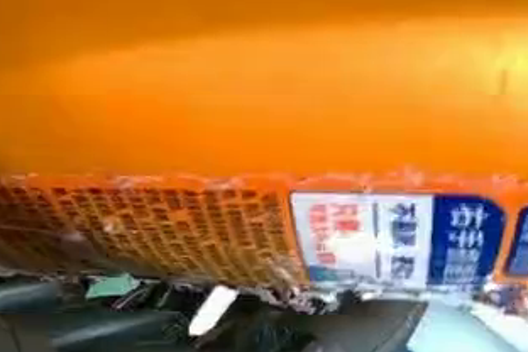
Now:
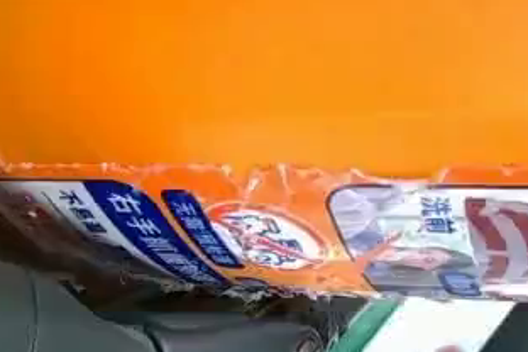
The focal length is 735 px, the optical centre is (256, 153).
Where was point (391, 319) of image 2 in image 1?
out of view
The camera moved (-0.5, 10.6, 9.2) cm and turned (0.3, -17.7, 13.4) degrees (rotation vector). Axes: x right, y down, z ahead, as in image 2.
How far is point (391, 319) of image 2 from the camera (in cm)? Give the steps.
In image 1: out of view, so can't triangulate
Estimated depth ≈ 85.3 cm
